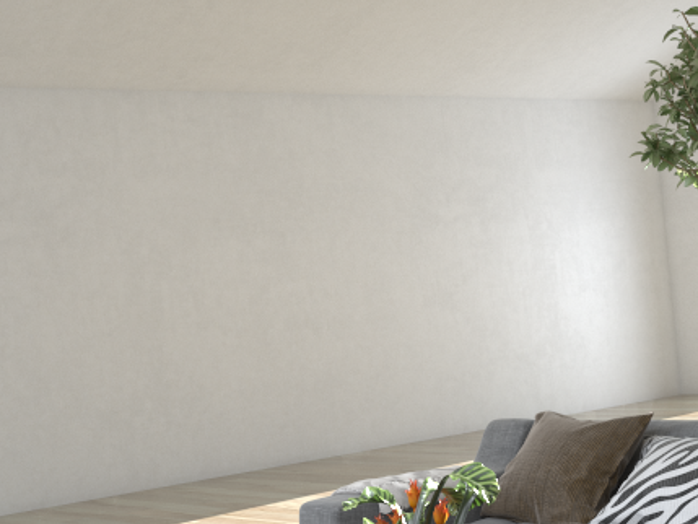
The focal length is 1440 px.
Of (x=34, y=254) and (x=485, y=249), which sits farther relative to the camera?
(x=485, y=249)

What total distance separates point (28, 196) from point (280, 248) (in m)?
2.06

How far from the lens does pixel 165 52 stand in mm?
9775

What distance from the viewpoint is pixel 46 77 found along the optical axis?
377 inches

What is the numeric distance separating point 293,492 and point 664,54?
19.0ft

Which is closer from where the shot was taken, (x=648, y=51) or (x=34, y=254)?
(x=34, y=254)

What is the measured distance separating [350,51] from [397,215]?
152 centimetres

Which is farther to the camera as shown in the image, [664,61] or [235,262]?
[664,61]

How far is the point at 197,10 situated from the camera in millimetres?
9413

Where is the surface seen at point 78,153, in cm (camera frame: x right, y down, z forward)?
(-183, -73, 980)

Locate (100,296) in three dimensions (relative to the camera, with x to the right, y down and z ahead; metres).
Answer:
(-1.69, 0.24, 9.81)

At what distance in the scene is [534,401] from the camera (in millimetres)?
12310

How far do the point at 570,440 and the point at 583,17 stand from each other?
299 inches

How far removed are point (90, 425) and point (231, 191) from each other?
2.04 metres

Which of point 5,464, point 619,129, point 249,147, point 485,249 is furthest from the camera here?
point 619,129

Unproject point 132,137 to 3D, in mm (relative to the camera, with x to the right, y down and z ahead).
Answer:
(-1504, -863, 10071)

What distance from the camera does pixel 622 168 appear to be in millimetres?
13262

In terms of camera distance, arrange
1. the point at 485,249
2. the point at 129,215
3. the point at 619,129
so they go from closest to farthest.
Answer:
the point at 129,215 → the point at 485,249 → the point at 619,129

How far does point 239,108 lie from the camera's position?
420 inches

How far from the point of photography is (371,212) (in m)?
11.4

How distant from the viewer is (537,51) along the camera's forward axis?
1172 cm

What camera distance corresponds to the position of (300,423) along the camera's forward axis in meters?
10.8

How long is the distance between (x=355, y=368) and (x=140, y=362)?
190cm
